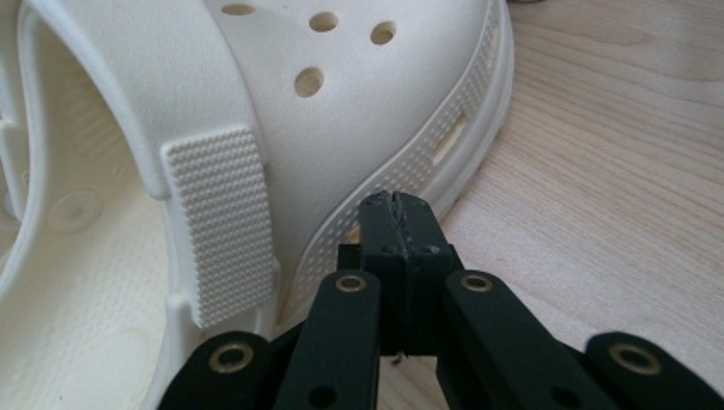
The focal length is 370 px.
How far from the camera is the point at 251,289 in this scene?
6.5 centimetres

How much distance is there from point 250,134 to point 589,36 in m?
0.153

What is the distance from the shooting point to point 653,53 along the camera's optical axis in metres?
0.142

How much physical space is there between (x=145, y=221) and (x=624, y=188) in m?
0.169

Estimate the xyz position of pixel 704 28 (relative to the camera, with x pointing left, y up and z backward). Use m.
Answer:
(-0.131, 0.067, -0.141)

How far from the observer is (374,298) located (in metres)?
0.064

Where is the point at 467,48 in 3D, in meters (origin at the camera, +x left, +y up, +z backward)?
(-0.030, 0.045, -0.106)

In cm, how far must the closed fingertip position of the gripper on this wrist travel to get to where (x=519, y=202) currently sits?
5.6

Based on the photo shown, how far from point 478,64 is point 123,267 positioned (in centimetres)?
13.7

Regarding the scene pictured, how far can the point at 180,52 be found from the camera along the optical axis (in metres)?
0.062

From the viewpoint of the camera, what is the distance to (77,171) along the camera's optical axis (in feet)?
0.369

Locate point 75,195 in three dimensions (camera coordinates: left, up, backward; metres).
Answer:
(0.090, 0.003, -0.116)

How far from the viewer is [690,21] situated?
14.3 centimetres

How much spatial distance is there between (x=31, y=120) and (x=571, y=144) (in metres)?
0.171

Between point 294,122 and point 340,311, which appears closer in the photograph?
point 340,311

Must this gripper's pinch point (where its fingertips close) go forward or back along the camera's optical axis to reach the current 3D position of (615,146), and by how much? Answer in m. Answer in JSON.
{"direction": "forward", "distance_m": 0.022}

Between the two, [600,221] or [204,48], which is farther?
[600,221]

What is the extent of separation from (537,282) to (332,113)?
9.1 centimetres

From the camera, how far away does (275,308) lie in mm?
74

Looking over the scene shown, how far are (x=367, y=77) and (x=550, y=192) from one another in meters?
0.084

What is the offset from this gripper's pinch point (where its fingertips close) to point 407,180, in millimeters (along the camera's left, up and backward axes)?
(-3, 13, 17)

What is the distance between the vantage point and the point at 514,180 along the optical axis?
0.458 ft

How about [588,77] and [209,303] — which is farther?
[588,77]

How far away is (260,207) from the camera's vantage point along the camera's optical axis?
0.070m

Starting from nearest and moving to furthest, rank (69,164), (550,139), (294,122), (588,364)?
(588,364)
(294,122)
(69,164)
(550,139)

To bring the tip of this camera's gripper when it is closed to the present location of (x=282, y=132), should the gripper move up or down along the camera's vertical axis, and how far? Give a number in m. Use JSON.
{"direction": "up", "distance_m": 0.022}

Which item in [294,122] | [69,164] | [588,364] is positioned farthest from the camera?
[69,164]
